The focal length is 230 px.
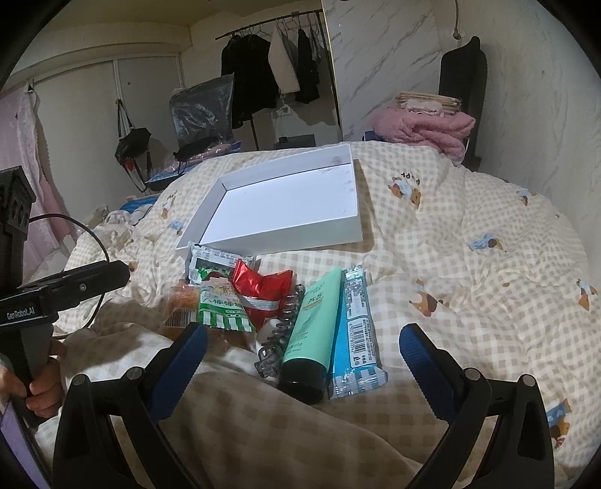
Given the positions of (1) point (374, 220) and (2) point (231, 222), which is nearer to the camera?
(1) point (374, 220)

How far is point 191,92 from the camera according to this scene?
1.08 meters

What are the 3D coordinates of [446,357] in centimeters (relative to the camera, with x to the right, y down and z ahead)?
(5.7, 4.0, 7.3)

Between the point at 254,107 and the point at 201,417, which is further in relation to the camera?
the point at 254,107

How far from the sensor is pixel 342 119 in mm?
1229

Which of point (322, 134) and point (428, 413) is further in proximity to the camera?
point (322, 134)

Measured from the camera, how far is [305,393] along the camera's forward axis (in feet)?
0.43

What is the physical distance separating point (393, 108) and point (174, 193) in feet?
2.78

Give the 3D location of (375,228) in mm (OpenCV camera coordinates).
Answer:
(92, -37, 282)

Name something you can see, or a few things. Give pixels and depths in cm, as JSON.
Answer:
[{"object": "quilt", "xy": [469, 263], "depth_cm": 25.8}]

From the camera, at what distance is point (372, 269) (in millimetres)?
257

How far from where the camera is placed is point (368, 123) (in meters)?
1.20

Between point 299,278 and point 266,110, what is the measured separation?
1.99m

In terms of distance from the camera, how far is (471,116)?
57.4 cm

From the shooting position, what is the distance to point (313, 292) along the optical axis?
0.24m

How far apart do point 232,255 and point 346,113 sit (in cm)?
131.4

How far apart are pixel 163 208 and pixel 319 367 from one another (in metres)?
0.61

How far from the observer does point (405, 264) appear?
0.30m
